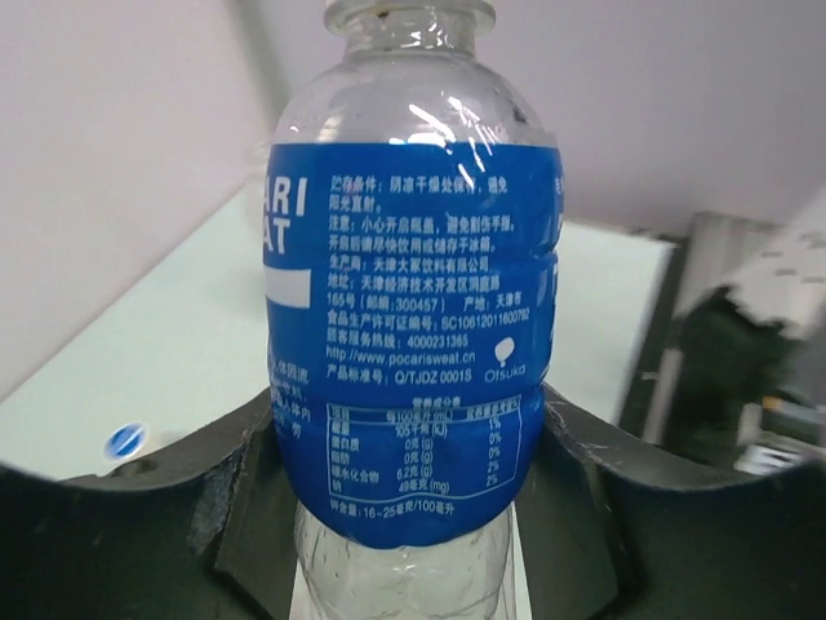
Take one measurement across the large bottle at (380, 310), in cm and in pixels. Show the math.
Physical size ≈ 5.3 cm
Opposite edges: (269, 310), (554, 310)
Apparent size = 554 - 269 = 285 px
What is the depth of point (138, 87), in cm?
70.0
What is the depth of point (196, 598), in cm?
6.9
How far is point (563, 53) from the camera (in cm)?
62.9
